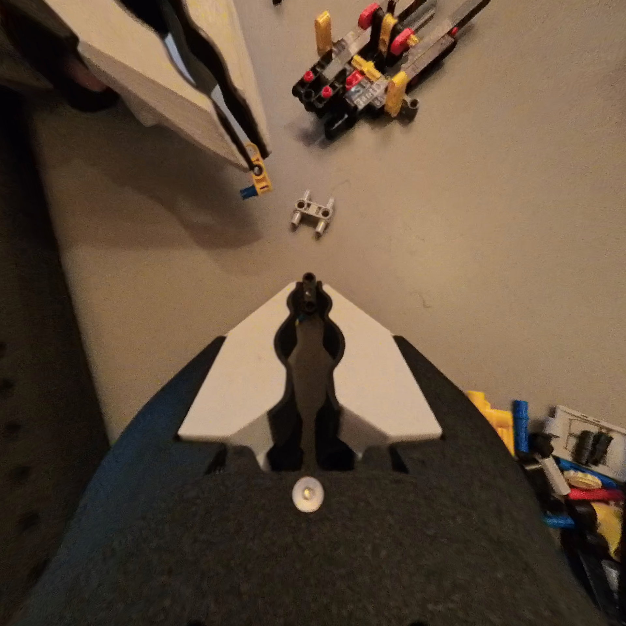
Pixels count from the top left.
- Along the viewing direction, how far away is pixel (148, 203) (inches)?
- 6.9 in
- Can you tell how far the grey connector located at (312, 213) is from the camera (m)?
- 0.159 m
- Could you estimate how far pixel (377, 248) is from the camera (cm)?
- 15.8 cm
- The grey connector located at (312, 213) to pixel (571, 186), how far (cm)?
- 15.6 cm
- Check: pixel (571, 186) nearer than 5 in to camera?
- no
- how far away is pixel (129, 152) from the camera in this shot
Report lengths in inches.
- 7.2 in
